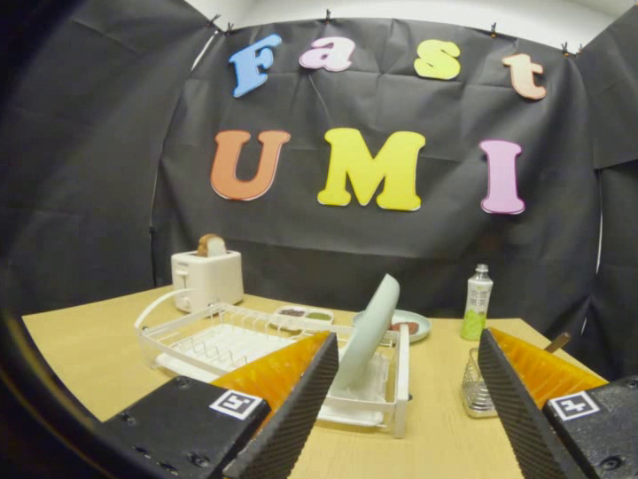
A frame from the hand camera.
Does the white toaster at 207,277 appear closer to the camera than the brown handle at 557,341 in this picture? (yes/no)
=> no
what depth is the white dish rack at 228,339 at
Reply in plain English.
=> The image puts the white dish rack at 228,339 at a depth of 0.540 m.
Measure the straight-line distance from the white dish rack at 228,339 to the green-labelled bottle at 476,302. Reply in plain English.
=> The green-labelled bottle at 476,302 lies at a distance from the white dish rack at 228,339 of about 0.563 m.
Which object has the greater depth, point 183,209 or the green-labelled bottle at 476,302? Reply in plain English.
=> As for point 183,209 and the green-labelled bottle at 476,302, the farther away is point 183,209.
Need the camera-distance difference: point 338,176 minus point 241,325. Reply in plain English.
=> Compared with point 241,325, point 338,176 is farther from the lens by 0.286 m.
